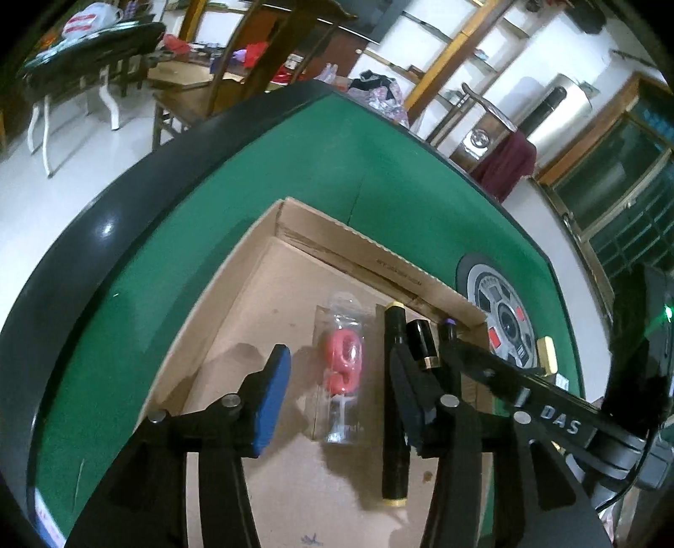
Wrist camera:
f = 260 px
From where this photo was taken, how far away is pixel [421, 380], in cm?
It's 8.7 cm away.
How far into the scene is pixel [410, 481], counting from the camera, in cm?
It's about 13.4 cm away.
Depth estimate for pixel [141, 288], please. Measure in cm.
It's 12.3 cm away.
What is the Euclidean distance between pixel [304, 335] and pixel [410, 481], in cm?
roughly 12.5 cm
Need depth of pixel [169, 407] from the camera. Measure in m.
0.089 m.
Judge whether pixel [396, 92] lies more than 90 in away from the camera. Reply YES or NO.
NO
